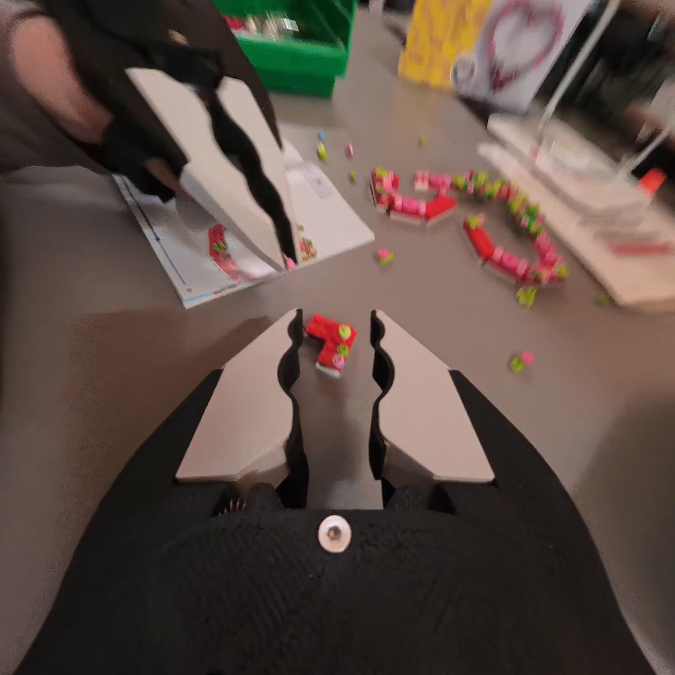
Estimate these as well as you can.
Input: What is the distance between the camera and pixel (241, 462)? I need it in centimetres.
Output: 6.6 cm
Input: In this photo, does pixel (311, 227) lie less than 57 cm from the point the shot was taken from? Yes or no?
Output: Yes
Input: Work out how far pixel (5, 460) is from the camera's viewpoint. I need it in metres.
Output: 0.130 m
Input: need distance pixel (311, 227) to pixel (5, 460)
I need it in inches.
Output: 9.2 in
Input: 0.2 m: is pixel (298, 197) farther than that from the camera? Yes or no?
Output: Yes
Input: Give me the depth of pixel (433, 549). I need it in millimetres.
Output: 48 mm
